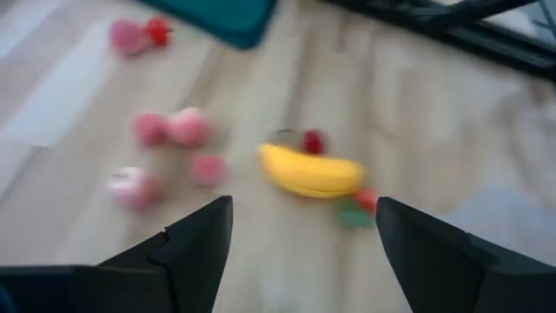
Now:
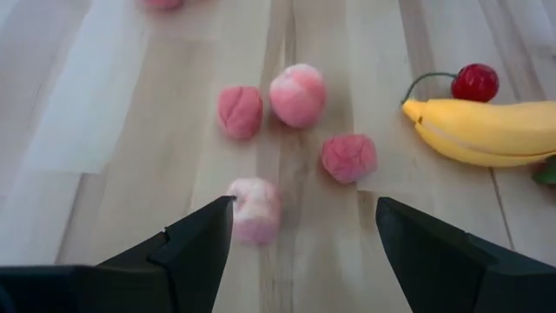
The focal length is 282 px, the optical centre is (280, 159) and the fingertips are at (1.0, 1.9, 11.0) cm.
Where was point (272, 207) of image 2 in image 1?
[142, 184]
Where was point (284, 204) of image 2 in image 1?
[160, 187]
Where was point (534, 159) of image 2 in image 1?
[328, 195]
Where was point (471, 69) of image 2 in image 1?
[310, 132]
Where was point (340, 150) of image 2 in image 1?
[201, 164]
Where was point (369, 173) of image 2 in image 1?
[220, 182]
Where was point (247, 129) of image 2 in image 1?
[147, 141]
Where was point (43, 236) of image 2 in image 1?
out of view
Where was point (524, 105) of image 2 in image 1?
[325, 159]
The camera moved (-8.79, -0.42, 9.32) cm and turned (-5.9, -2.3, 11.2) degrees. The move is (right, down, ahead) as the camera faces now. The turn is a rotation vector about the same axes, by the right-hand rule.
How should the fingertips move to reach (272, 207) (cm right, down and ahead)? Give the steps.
In image 1: (142, 184)
Lens distortion: small
With the camera's turn undone = (142, 184) rotated by (5.9, 2.3, -11.2) degrees = (161, 179)
Parallax in x = 161 - 272 = -111 px
Pixels from centre = 161 - 280 = -119 px
Depth = (focal length · move right - pixels from centre · move ahead) / parallax = (282 · (-8.79) - (-119) · 9.32) / (-111) = (-2478.78 - (-1109.08)) / (-111) = -1369.7 / (-111) = 12.3 cm
Right of the camera = (x - centre x) · depth / focal length = (272 - 280) · 12.3 / 282 = -0.3 cm
Down from the camera = (y - centre y) · depth / focal length = (207 - 159) · 12.3 / 282 = 2.1 cm
Offset = (right, down, depth) - fingertips = (-0.3, 2.1, 12.3) - (1.0, 1.9, 11.0) = (-1.3, 0.2, 1.3) cm
Would the fingertips close on that exact spot? maybe
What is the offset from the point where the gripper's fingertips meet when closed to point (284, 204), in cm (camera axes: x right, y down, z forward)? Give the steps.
In image 1: (160, 187)
Lens distortion: small
With the camera's turn undone = (160, 187) rotated by (5.9, 2.3, -11.2) degrees = (179, 179)
Parallax in x = 179 - 284 = -105 px
Pixels from centre = 179 - 280 = -101 px
Depth = (focal length · move right - pixels from centre · move ahead) / parallax = (282 · (-8.79) - (-101) · 9.32) / (-105) = (-2478.78 - (-941.32)) / (-105) = -1537.46 / (-105) = 14.6 cm
Right of the camera = (x - centre x) · depth / focal length = (284 - 280) · 14.6 / 282 = 0.2 cm
Down from the camera = (y - centre y) · depth / focal length = (204 - 159) · 14.6 / 282 = 2.3 cm
Offset = (right, down, depth) - fingertips = (0.2, 2.3, 14.6) - (1.0, 1.9, 11.0) = (-0.8, 0.4, 3.6) cm
Would the fingertips close on that exact spot? no
